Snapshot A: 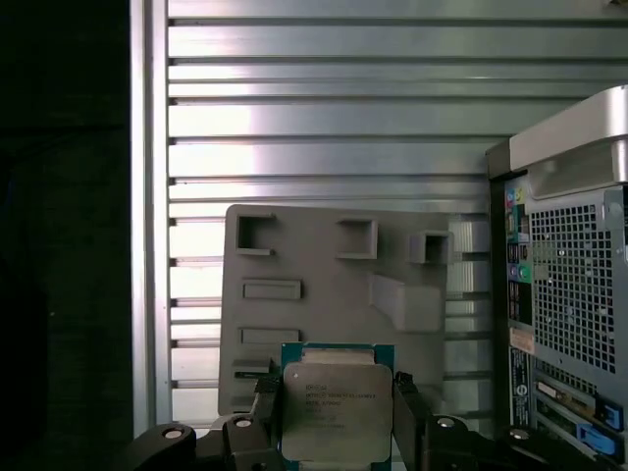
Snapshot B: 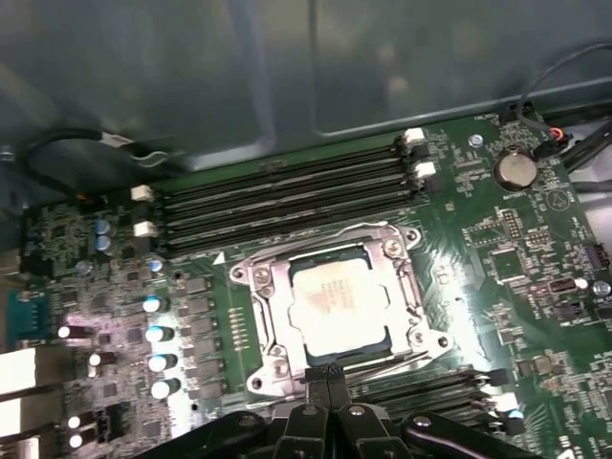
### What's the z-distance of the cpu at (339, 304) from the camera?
18.7 cm

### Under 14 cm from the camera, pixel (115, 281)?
No

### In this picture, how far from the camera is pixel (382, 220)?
20.5 cm

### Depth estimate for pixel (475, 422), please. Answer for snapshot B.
17.5 cm

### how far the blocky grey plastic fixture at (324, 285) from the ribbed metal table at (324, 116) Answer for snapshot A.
16.6 cm

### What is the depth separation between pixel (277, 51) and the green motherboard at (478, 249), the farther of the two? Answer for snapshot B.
5.5 cm

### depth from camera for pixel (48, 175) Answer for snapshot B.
18.2 cm

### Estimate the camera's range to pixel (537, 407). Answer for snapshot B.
17.9 cm

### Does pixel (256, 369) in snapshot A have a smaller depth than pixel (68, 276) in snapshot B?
No

